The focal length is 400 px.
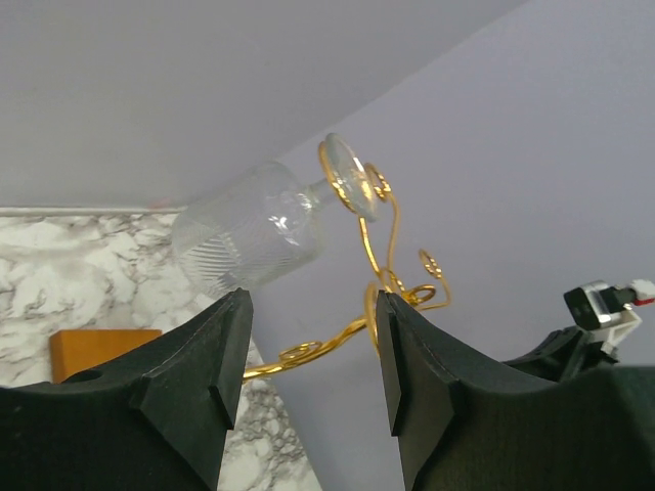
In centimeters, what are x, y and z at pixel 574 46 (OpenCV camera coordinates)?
(30.0, -25.1, 48.8)

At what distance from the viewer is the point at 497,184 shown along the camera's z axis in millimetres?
541

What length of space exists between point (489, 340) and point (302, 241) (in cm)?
43.8

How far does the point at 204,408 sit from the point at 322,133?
0.573 metres

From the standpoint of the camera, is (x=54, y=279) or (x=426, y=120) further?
(x=426, y=120)

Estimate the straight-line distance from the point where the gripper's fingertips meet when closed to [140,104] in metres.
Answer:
0.316

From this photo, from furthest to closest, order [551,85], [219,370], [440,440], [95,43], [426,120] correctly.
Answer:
[426,120] → [551,85] → [95,43] → [219,370] → [440,440]

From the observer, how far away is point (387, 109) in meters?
0.588

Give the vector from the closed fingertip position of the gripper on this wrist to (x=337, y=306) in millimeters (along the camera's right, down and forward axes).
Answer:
(17, 71, 500)

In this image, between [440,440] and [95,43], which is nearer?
[440,440]

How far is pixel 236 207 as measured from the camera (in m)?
0.218

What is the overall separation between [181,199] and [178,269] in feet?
0.385

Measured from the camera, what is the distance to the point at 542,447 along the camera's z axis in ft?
0.139

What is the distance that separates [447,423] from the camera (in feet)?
0.211

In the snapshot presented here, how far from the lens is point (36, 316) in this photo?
1.265 feet

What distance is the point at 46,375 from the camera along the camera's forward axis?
1.215ft

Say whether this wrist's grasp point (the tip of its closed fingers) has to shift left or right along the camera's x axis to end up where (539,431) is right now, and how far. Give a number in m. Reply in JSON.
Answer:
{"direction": "right", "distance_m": 0.029}

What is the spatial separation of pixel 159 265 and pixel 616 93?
0.623 m

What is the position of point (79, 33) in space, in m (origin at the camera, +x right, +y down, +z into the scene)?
(-0.169, -0.146, 0.267)

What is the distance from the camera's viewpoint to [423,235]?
1.928ft

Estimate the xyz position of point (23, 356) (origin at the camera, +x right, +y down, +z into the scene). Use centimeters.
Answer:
(-28.1, 9.7, 36.2)

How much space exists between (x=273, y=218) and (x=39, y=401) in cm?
17.6

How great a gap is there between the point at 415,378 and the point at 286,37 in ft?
1.207

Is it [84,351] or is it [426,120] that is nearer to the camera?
[84,351]

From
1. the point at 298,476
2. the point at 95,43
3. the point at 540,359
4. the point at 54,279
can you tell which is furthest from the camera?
the point at 298,476

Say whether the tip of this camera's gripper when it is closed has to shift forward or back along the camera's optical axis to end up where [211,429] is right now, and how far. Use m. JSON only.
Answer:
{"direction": "back", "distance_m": 0.046}

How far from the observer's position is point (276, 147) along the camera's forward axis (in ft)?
2.014
